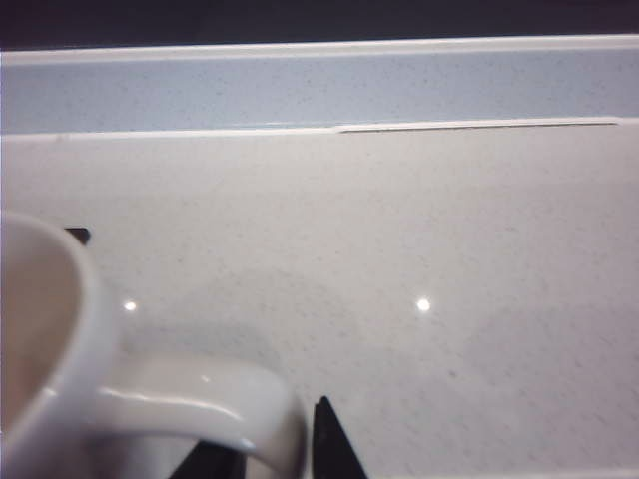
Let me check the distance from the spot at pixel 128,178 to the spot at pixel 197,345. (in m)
About 0.141 m, straight-line.

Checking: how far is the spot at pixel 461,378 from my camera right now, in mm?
It's roughly 171 mm from the lens.

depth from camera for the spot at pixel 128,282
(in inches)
Somewhere near 8.3 in.

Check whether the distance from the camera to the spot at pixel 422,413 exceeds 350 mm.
no

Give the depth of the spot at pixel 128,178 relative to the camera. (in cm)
Depth: 27.7 cm.

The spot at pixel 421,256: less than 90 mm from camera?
no

